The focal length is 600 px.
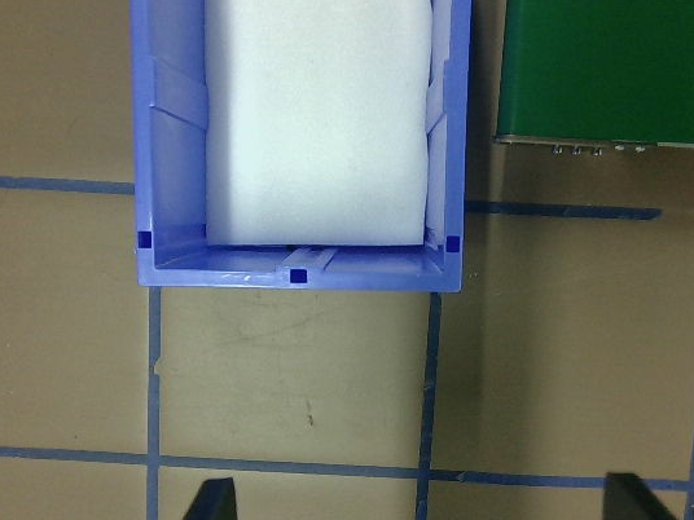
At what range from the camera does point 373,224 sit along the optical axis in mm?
464

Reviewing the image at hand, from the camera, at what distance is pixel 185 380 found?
0.52 m

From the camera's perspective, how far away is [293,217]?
0.47m

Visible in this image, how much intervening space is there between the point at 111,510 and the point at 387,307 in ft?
1.01

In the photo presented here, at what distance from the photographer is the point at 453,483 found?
20.42 inches

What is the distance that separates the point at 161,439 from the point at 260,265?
0.738 feet

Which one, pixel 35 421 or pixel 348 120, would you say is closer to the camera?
pixel 348 120

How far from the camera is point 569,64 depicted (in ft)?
1.35

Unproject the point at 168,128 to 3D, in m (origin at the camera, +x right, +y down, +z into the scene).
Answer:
(-0.114, -0.084, 0.391)

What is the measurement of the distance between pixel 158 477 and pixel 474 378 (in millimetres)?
293

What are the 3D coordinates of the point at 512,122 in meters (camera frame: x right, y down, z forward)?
(0.115, -0.096, 0.416)

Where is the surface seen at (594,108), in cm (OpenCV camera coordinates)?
(17.2, -10.6, 41.3)

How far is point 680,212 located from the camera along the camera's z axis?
1.588 feet

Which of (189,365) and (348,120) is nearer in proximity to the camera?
(348,120)

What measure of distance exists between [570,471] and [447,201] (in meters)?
0.30

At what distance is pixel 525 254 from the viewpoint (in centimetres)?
49.5

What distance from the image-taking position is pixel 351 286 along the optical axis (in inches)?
14.42

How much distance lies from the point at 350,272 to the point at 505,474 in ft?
0.88

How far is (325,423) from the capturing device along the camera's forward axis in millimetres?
520

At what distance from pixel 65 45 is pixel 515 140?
1.207 feet

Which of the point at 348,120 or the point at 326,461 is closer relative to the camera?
the point at 348,120
